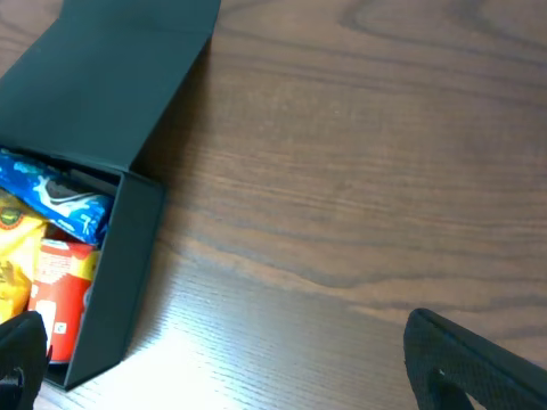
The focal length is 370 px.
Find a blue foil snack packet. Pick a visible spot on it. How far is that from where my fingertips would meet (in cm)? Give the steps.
Where the fingertips would meet: at (219, 339), depth: about 9.5 cm
Blue foil snack packet: at (62, 199), depth: about 30.8 cm
Ahead = object depth - fingertip depth = 30.8 - 9.5 = 21.3 cm
Right of the fingertips: about -13.1 cm
Down from the fingertips: about -3.8 cm
Distance = sqrt(ahead^2 + right^2 + down^2) = sqrt(21.3^2 + (-13.1)^2 + (-3.8)^2) = 25.3 cm
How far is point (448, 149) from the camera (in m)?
0.300
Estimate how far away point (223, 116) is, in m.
0.361
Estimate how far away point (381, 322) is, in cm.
29.9
